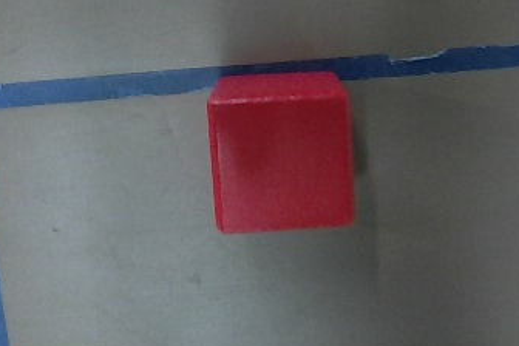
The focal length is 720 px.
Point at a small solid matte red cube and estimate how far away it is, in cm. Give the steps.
Position in the image: (281, 127)
Edge pixels: (211, 156), (350, 147)
Size in pixels = √((350 - 211)² + (156 - 147)²) = 139 px
Actual size ≈ 4.8 cm
Depth = focal length × actual size / size in pixels = 720 × 4.8 / 139 = 24.9 cm
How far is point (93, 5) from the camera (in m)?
0.28
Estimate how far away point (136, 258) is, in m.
0.30
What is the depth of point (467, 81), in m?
0.29
